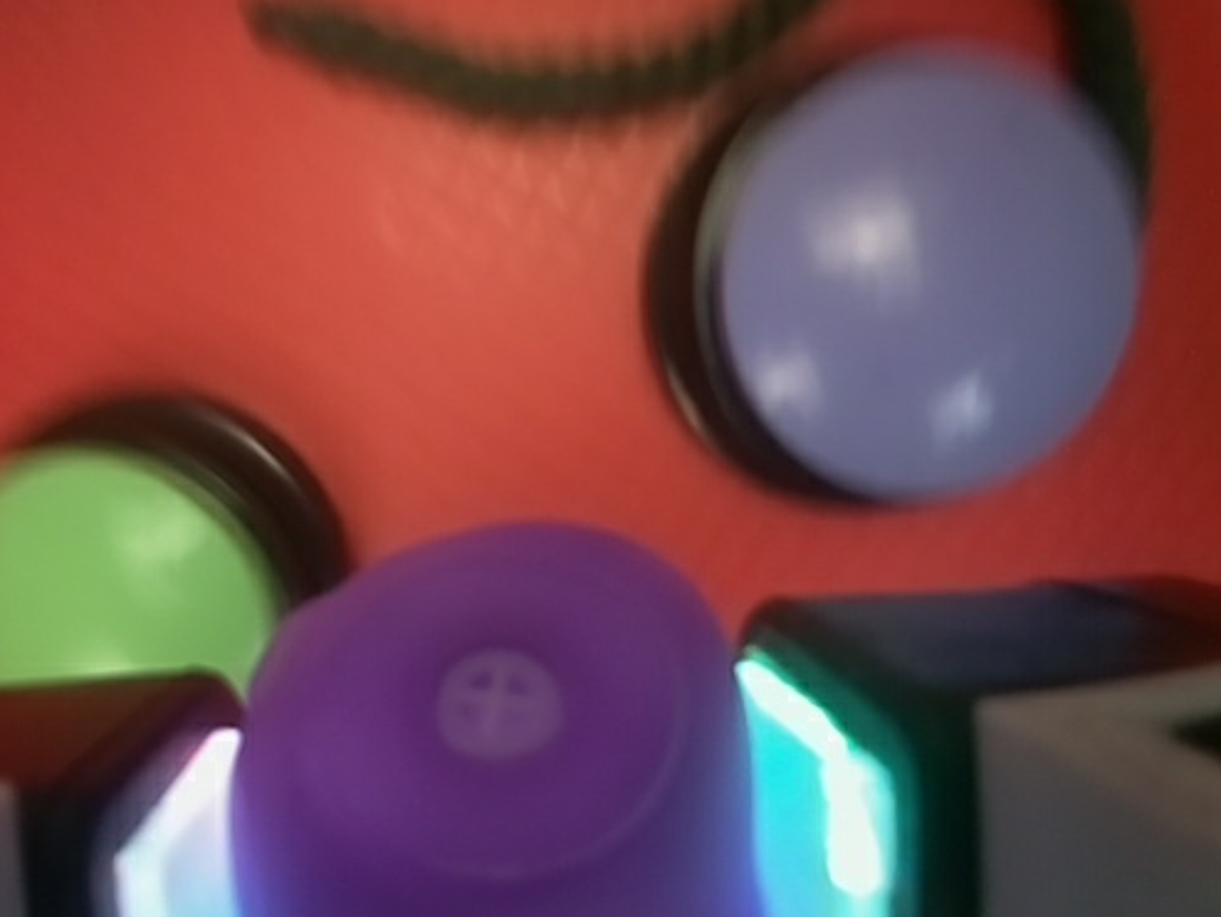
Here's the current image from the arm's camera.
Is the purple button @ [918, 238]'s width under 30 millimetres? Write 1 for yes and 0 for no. 0
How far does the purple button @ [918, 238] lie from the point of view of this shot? Approx. 13.0 centimetres.
